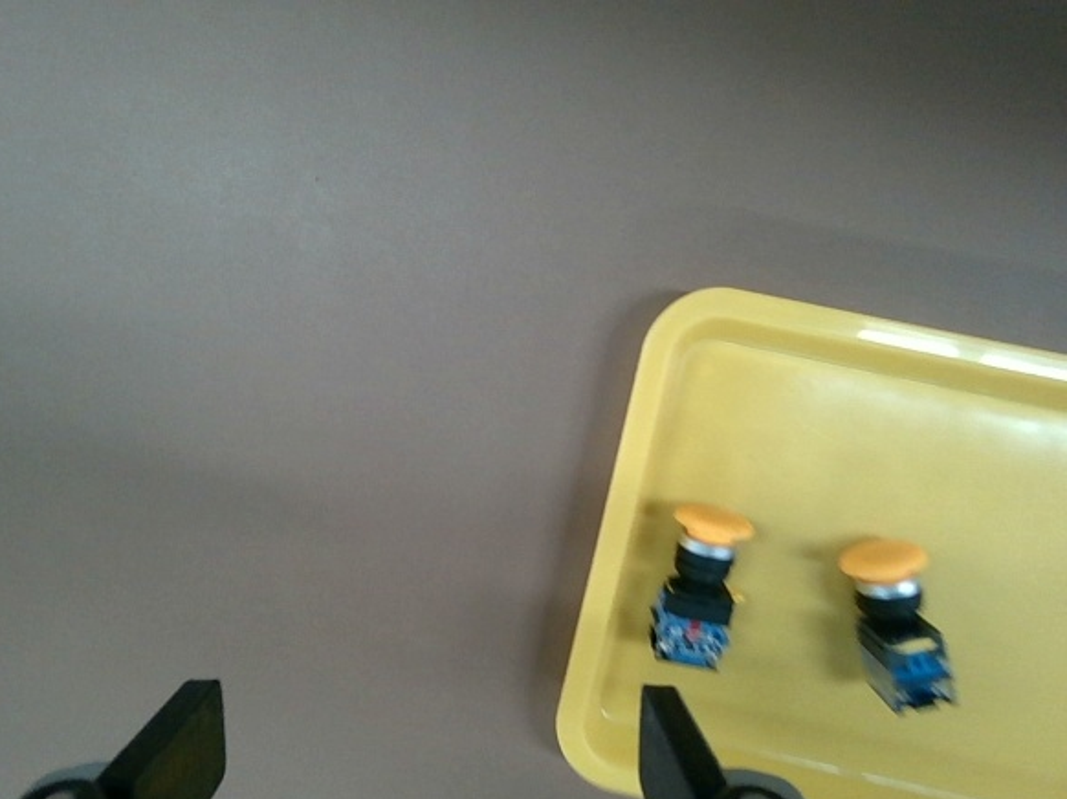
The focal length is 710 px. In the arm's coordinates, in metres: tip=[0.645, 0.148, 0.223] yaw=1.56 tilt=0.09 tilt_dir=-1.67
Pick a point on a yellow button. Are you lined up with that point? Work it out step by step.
Yellow button: at (719, 526)
Spot straight below the gripper: (499, 509)
Offset right in the image ≈ 0.111 m
Offset up in the image ≈ -0.005 m
Image right, in the arm's axes = (cos(yaw), sin(yaw)) = (cos(1.56), sin(1.56)) = (0.011, 1.000)
Image up, in the arm's axes = (-sin(yaw), cos(yaw)) = (-1.000, 0.011)
Move = offset right × image right + offset up × image up = 0.111 × (0.011, 1.000) + (-0.005) × (-1.000, 0.011) = (0.006, 0.111) m
New position = tip + move = (0.645, 0.148) + (0.006, 0.111) = (0.651, 0.259) m
Distance to move = √(0.006² + 0.111²) = 0.111 m
Lined up (within 0.02 m)? 0.111 ≥ 0.02, so no
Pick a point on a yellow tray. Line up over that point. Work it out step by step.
Yellow tray: at (840, 429)
Spot straight below the gripper: (499, 509)
Offset right in the image ≈ 0.177 m
Offset up in the image ≈ 0.042 m
Image right, in the arm's axes = (cos(yaw), sin(yaw)) = (cos(1.56), sin(1.56)) = (0.011, 1.000)
Image up, in the arm's axes = (-sin(yaw), cos(yaw)) = (-1.000, 0.011)
Move = offset right × image right + offset up × image up = 0.177 × (0.011, 1.000) + 0.042 × (-1.000, 0.011) = (-0.040, 0.177) m
New position = tip + move = (0.645, 0.148) + (-0.040, 0.177) = (0.605, 0.325) m
Distance to move = √((-0.040)² + 0.177²) = 0.181 m
Lined up before the move (within 0.02 m)? 0.181 ≥ 0.02, so no
